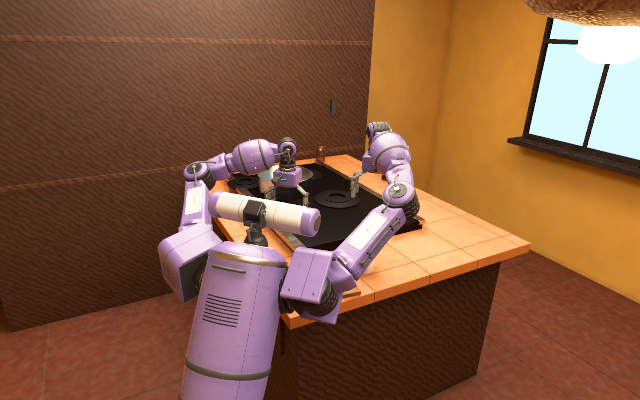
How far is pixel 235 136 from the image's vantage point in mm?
2878

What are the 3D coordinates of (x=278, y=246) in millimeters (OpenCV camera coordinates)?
(-191, 214, 1902)

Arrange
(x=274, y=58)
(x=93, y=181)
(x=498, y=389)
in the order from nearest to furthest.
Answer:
(x=498, y=389), (x=93, y=181), (x=274, y=58)

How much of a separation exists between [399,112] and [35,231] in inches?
131.41

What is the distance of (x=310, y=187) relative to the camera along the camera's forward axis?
2.370 metres

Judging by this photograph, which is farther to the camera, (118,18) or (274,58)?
(274,58)

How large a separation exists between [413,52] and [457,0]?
0.665m

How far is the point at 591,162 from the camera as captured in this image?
3038mm

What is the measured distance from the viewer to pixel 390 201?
1165 mm

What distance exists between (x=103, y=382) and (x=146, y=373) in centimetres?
22.1

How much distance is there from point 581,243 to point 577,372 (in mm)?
1332

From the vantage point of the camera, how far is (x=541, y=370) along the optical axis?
2442 mm

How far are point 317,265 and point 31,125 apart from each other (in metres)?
2.104

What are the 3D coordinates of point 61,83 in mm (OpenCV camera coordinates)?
(-1439, -648, 2296)

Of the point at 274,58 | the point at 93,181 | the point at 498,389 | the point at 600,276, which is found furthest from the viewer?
the point at 600,276

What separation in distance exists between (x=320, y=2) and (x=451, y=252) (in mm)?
1952

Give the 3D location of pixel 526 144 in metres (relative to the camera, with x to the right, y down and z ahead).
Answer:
(1.741, -0.468, 3.479)

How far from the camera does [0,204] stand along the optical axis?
2356 mm

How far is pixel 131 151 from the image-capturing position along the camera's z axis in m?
2.591

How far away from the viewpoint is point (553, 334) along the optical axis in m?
2.742

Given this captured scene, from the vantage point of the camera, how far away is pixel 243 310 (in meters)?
1.020

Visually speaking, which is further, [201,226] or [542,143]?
[542,143]
